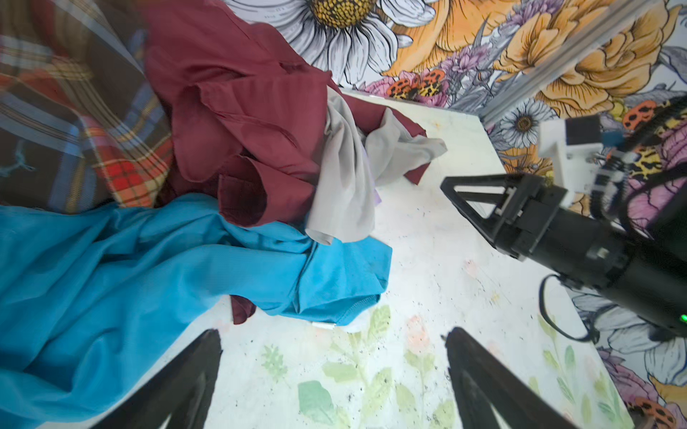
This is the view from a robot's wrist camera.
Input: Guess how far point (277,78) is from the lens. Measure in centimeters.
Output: 23 cm from the camera.
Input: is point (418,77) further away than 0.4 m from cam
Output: yes
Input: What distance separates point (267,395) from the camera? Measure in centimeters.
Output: 24 cm, roughly.
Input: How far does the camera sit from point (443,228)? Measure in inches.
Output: Its depth is about 18 in.
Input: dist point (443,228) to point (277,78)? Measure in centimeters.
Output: 37 cm
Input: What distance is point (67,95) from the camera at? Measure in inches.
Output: Roughly 7 in from the viewpoint.
